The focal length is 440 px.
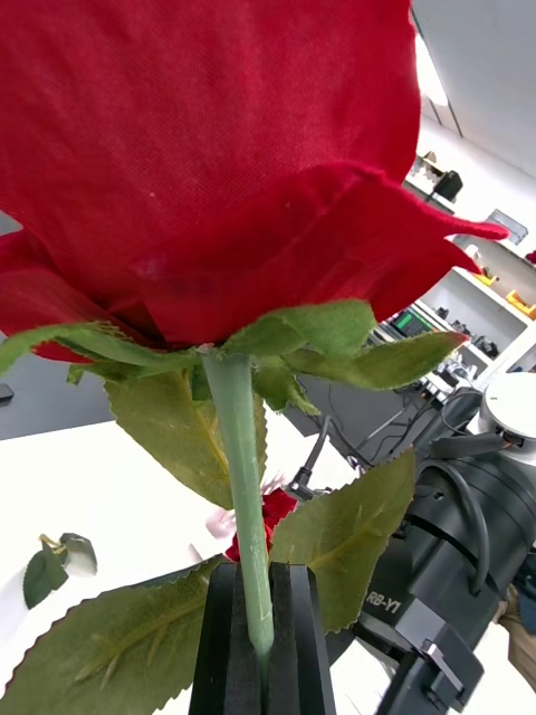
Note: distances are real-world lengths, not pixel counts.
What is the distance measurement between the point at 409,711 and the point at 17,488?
40.8 cm

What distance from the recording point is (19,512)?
0.435 m

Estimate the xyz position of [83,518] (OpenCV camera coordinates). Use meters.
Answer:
(-0.198, 0.175, 0.473)

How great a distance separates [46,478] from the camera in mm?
484

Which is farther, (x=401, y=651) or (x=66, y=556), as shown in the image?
(x=66, y=556)

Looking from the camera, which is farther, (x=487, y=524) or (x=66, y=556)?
(x=66, y=556)

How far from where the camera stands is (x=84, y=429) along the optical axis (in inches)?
22.72

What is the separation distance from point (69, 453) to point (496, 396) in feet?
1.534

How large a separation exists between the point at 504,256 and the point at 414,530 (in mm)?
5734

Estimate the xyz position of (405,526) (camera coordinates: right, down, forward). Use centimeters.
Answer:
(9.7, 11.7, 30.0)

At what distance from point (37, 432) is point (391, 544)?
1.509 meters

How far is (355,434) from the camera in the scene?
315.6cm

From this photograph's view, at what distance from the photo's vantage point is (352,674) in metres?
0.511

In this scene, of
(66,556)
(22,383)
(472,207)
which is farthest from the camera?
(472,207)

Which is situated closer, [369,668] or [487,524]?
[487,524]

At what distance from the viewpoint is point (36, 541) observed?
16.64 inches

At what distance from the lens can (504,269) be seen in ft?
16.872

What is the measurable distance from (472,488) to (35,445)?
0.463 metres

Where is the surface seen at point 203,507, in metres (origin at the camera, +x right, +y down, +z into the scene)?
(-0.074, 0.179, 0.521)

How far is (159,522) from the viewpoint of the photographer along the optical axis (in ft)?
1.747

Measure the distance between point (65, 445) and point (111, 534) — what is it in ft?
0.425

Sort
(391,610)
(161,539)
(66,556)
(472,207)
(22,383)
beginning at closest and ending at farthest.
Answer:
(391,610), (66,556), (161,539), (22,383), (472,207)

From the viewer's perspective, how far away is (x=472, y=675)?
0.776 feet
